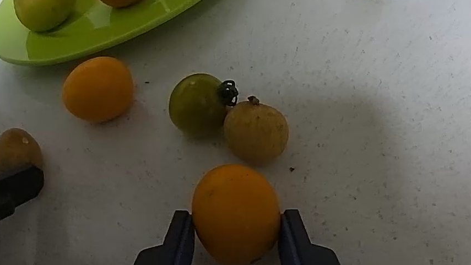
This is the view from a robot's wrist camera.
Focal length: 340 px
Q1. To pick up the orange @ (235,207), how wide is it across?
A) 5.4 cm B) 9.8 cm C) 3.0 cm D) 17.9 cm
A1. C

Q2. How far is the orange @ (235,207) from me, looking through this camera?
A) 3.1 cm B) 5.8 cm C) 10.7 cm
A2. C

